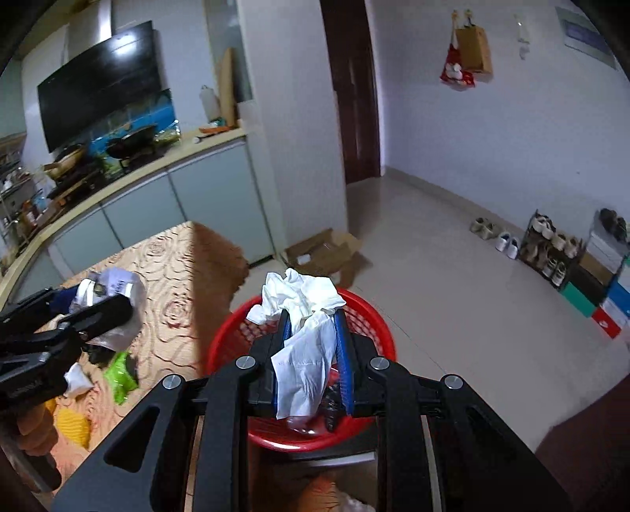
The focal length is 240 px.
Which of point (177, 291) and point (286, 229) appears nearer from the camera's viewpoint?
point (177, 291)

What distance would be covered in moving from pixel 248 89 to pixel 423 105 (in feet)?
4.783

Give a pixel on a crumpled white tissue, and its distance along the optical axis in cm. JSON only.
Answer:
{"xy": [303, 314], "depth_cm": 11.1}

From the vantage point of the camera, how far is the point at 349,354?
8.3cm

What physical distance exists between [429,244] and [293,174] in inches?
36.87

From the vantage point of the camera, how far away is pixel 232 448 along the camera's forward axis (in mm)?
43

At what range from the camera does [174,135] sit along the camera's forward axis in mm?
1188

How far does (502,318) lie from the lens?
87.5 centimetres

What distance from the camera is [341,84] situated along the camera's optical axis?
62.59 inches

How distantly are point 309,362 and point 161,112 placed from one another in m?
1.655

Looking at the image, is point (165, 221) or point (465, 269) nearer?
point (165, 221)

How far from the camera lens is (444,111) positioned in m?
1.353

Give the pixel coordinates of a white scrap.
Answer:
(76, 379)

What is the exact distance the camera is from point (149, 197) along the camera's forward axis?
34.44 inches

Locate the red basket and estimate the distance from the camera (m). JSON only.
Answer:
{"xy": [375, 326], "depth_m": 0.260}

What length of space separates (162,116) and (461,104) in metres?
1.975

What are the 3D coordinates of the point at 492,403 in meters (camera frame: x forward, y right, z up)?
(0.605, 0.684, -0.550)

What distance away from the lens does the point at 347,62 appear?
4.876 ft

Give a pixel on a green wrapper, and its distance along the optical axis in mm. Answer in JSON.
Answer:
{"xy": [120, 374], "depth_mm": 195}

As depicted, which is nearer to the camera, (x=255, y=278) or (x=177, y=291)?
(x=177, y=291)

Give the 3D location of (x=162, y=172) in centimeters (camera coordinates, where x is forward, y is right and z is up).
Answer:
(86.2, -65.5, 37.6)
